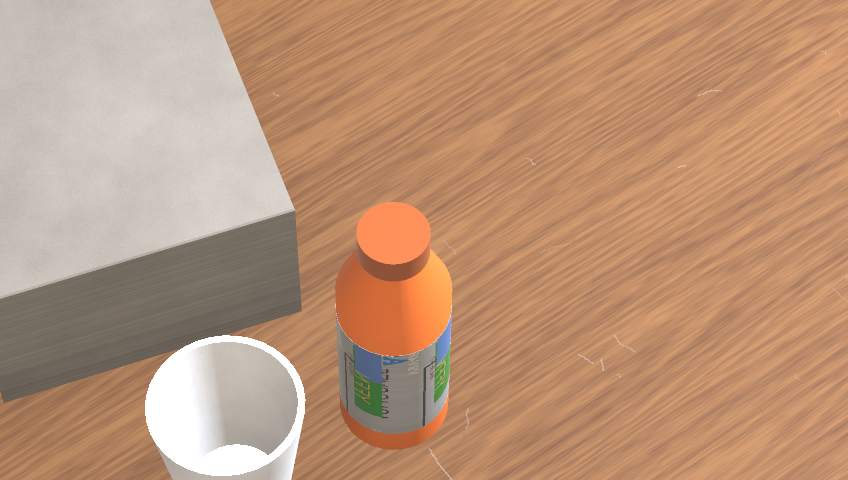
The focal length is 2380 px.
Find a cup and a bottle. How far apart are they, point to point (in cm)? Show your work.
Cup: at (226, 411), depth ≈ 103.9 cm
Bottle: at (393, 330), depth ≈ 97.8 cm
Gap across the image ≈ 8.3 cm
Depth gap = 103.9 − 97.8 = 6.1 cm
Straight-line distance = √(gap across the image² + depth gap²) = √(8.3² + 6.1²) = 10.3 cm
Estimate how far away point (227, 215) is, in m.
1.027
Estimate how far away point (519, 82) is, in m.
1.173
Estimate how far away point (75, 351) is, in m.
1.058
